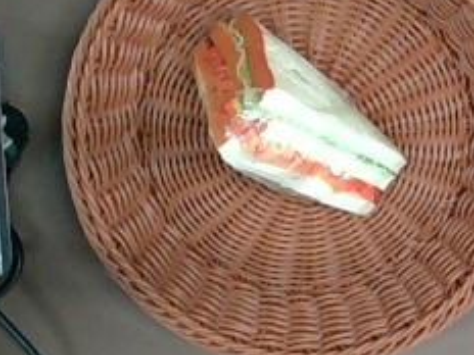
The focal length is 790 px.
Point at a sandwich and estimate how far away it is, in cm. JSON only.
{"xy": [297, 119], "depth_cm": 41.3}
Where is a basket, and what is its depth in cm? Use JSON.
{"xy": [146, 221], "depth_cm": 52.4}
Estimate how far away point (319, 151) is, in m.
0.44
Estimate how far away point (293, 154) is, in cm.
42.6
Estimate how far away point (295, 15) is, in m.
0.50
